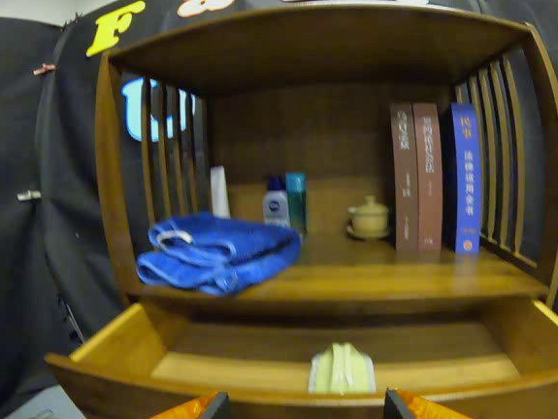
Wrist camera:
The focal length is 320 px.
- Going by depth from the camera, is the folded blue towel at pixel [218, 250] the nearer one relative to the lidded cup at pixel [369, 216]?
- yes
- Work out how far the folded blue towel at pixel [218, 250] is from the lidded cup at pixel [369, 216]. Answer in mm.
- 284mm
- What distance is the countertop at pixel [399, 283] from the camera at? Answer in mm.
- 339mm
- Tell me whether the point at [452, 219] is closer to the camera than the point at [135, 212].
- yes
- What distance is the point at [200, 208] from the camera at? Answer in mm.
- 662mm
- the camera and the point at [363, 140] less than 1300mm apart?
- yes
